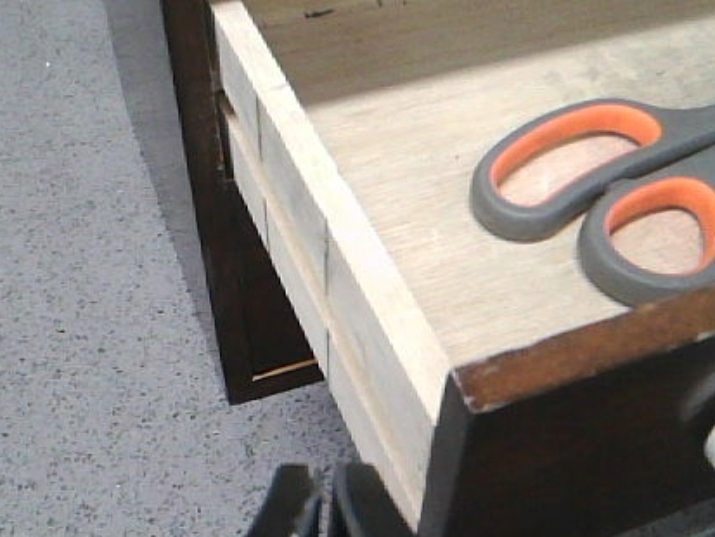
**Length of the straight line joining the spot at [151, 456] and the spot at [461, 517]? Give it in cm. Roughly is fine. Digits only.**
22

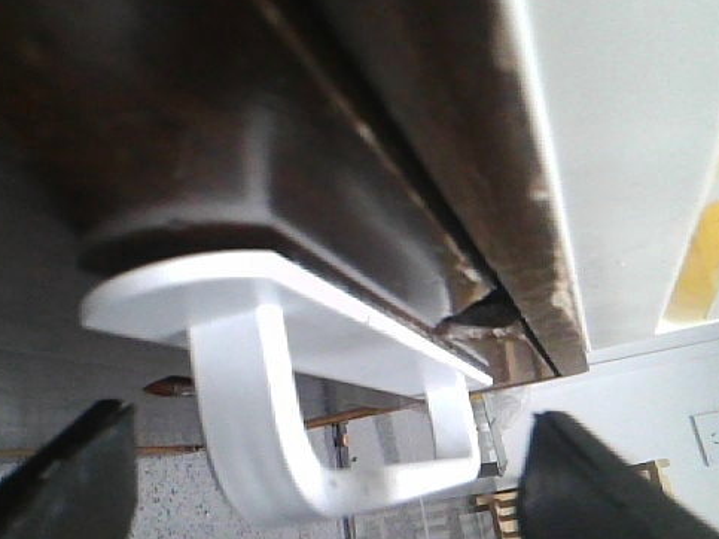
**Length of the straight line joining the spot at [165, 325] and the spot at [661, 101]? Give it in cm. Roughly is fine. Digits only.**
8

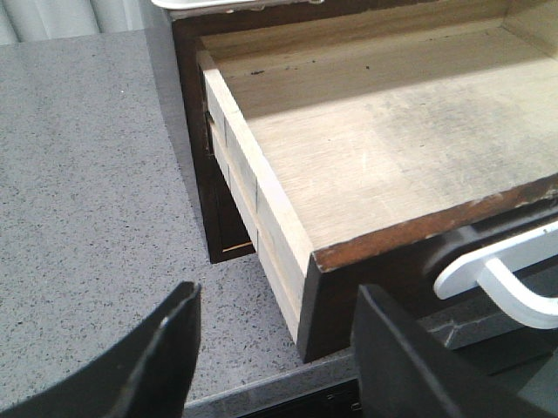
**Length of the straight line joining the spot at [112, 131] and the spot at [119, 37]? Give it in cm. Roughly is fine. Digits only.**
27

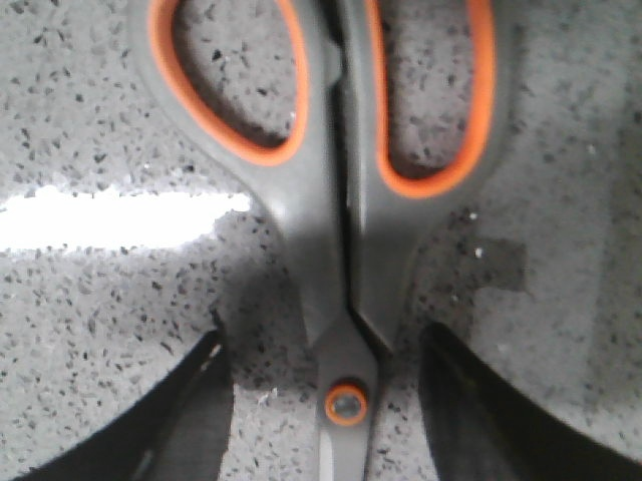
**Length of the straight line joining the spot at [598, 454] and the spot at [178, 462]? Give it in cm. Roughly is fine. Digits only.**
6

